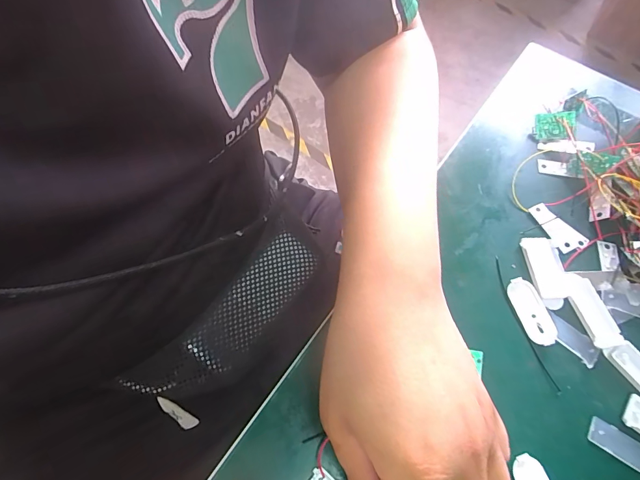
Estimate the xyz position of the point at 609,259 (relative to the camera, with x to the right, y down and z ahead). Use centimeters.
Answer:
(24.0, 1.7, 31.0)

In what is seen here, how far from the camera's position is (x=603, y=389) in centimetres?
25.9

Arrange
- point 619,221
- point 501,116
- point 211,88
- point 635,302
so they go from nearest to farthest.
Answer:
point 211,88 < point 635,302 < point 619,221 < point 501,116

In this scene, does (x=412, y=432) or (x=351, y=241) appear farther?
(x=351, y=241)

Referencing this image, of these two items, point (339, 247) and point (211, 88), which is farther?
point (339, 247)

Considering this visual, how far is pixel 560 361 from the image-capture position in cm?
26.7

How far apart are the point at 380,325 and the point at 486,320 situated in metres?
0.13

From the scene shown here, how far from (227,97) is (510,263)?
0.792 feet

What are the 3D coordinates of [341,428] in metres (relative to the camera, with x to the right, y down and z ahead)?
(0.011, 0.096, 0.195)

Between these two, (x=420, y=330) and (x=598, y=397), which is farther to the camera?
(x=598, y=397)

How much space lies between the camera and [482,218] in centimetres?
32.3

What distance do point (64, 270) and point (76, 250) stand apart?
1.4 centimetres

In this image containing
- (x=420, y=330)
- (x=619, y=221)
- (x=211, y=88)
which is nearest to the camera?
(x=420, y=330)

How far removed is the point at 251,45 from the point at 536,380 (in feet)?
0.94

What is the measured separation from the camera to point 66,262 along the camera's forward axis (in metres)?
0.22

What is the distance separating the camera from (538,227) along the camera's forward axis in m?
0.32

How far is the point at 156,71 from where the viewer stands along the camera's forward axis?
18.3 centimetres

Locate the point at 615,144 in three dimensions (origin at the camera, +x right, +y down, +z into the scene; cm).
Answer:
(27.6, -8.9, 34.9)

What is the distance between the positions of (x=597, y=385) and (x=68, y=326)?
0.35 metres

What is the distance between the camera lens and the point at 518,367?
10.45 inches

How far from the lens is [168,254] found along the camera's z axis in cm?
26.8

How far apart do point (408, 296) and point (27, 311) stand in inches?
8.19

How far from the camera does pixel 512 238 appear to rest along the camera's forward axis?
0.31m
